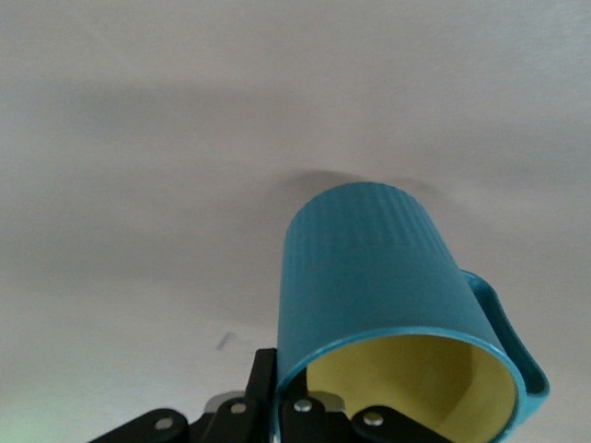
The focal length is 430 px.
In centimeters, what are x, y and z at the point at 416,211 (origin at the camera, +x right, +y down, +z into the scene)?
(5.5, -0.5, 19.1)

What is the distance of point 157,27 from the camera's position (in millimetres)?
229

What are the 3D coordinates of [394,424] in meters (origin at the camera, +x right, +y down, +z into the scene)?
(0.025, 0.051, 0.106)

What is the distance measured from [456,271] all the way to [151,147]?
188 mm

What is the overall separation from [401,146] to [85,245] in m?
0.219

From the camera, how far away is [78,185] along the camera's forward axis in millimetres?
276

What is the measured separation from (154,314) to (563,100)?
0.287 meters

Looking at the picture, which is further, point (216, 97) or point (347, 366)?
point (216, 97)

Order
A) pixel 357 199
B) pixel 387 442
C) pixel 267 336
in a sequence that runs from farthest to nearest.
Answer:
pixel 267 336 > pixel 357 199 > pixel 387 442

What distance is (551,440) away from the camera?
11.53 inches

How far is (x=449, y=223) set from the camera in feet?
0.804

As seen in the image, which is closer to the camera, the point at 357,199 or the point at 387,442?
the point at 387,442

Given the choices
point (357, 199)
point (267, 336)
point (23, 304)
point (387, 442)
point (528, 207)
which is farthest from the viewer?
point (23, 304)

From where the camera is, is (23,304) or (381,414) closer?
(381,414)

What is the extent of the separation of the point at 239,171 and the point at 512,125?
6.09 inches

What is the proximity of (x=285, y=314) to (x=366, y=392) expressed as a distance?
0.223 feet

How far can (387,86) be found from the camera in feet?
0.735

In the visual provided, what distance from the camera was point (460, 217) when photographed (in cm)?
24.3

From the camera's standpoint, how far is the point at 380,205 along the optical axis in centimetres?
18.5

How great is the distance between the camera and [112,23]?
0.233m

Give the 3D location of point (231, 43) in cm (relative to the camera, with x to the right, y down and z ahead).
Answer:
(-3.4, -9.6, 22.6)

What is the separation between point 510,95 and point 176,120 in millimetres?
184

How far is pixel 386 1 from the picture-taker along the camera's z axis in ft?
0.687
